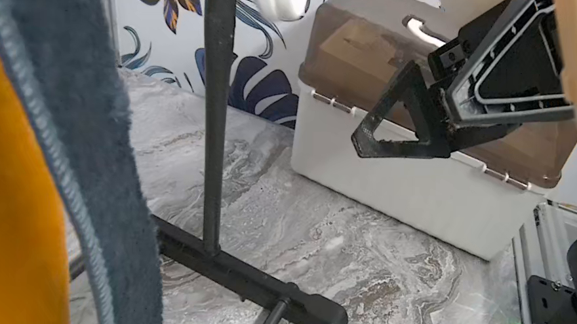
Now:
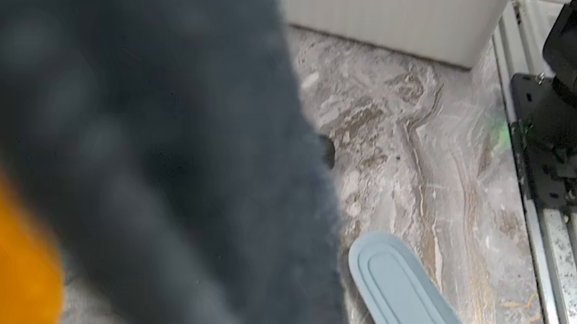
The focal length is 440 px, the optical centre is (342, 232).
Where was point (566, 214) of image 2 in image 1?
out of view
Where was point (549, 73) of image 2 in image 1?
[567, 283]
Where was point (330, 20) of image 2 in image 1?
[363, 192]
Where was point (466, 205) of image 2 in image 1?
out of view
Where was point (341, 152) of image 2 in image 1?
[353, 323]
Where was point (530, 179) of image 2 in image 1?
out of view
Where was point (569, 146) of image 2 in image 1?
out of view
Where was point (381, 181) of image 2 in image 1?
out of view
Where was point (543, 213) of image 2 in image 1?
out of view
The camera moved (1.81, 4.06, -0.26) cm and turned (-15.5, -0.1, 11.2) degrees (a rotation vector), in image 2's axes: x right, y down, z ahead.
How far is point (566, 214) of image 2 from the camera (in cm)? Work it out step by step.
Match in image 1: out of view, so can't triangulate
Estimated depth ≈ 46.5 cm
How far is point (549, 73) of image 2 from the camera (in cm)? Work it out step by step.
Match in image 1: (567, 283)
Lens distortion: small, but non-square pixels can throw off triangulation
Estimated depth ≈ 58.9 cm
